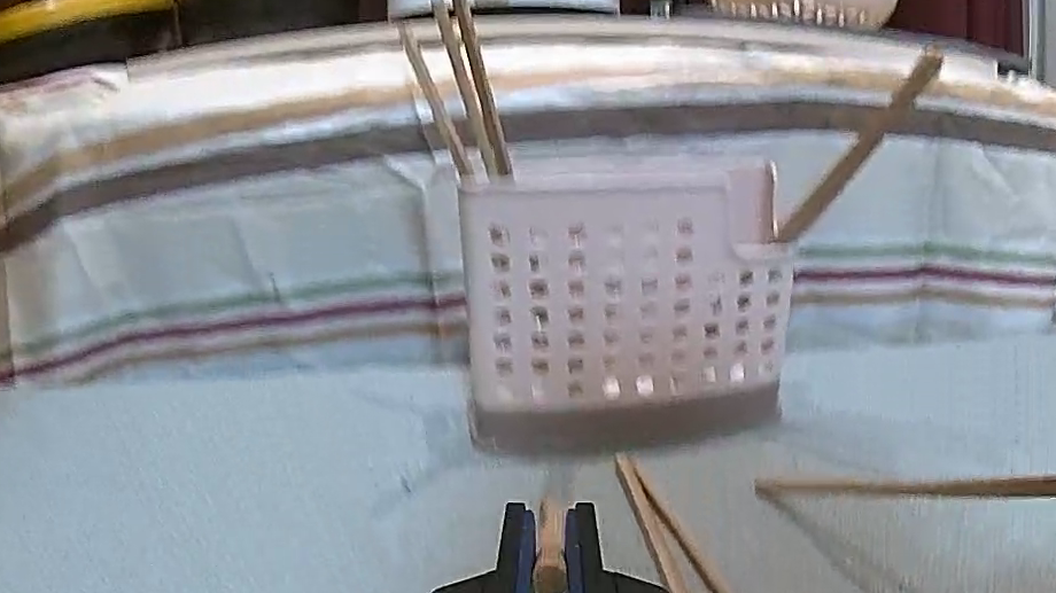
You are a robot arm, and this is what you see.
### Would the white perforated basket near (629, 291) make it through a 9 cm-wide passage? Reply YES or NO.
NO.

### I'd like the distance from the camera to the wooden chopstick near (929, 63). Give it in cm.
29.4 cm.

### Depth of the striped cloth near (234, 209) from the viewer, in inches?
21.3 in.

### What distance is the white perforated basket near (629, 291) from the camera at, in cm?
36.7 cm.

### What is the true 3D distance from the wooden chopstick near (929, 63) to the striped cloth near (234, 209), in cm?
51.6 cm.

